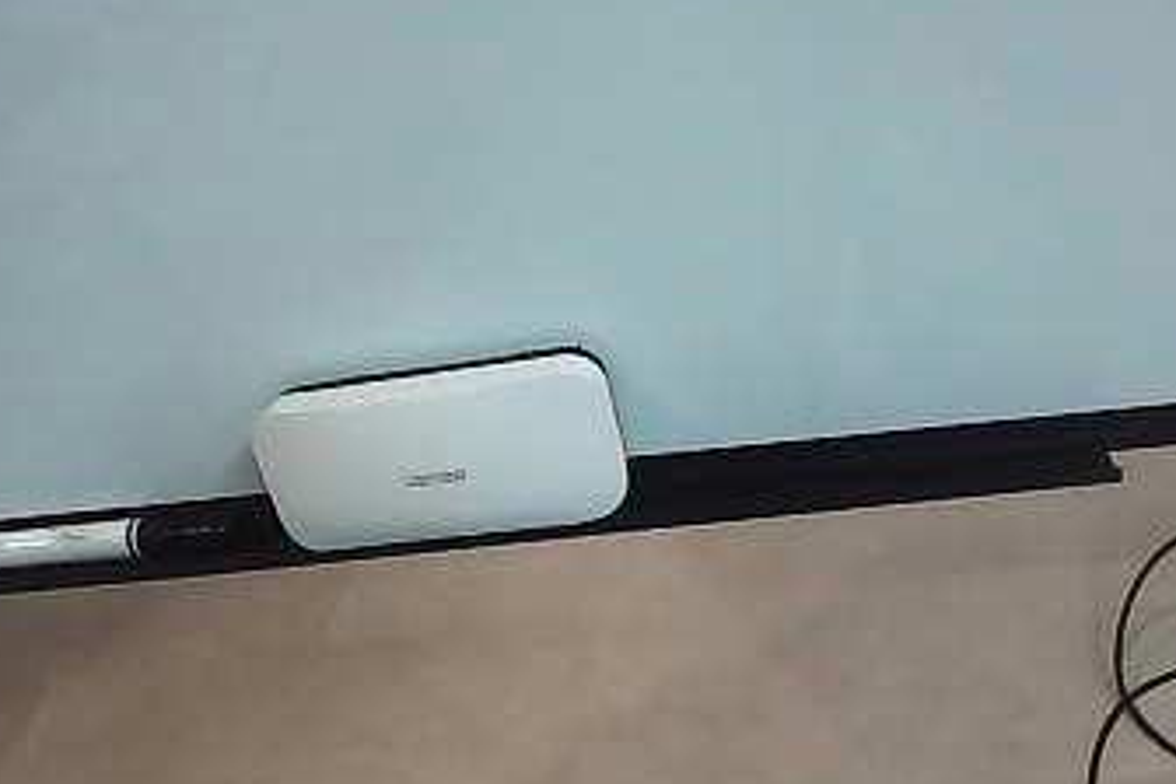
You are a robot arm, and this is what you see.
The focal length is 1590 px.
width across the eraser at (446,453) (inches) = 2.4
object length the eraser at (446,453) (inches) = 5.2
depth to the pen at (26,547) (inches) = 23.9
